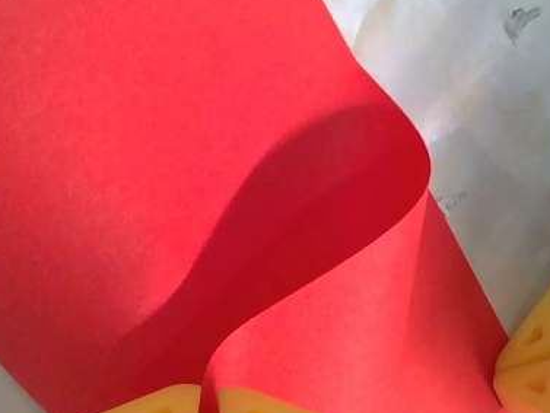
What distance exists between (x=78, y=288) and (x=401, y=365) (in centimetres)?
7.9

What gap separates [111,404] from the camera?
10.4cm

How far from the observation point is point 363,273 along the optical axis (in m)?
0.133

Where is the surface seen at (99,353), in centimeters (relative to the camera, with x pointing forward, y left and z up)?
(10.2, 3.2, -2.7)

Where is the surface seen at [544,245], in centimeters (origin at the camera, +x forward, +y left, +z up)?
(16.8, -7.4, -1.1)

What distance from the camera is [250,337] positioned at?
0.118 metres

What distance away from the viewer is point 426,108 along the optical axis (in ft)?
0.467

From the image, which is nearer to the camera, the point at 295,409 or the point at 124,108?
the point at 295,409

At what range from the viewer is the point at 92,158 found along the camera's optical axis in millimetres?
100

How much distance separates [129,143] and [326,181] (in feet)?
0.148

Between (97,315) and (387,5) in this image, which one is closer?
(97,315)

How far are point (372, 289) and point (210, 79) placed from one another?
0.060m

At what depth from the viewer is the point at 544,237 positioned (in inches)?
6.60

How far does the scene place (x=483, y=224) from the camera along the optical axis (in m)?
0.154

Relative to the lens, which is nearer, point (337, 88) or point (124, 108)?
point (124, 108)

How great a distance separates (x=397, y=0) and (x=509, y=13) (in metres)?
0.038

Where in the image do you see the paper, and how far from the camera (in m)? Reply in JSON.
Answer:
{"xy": [41, 113], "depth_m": 0.094}

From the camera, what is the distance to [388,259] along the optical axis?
0.137 m
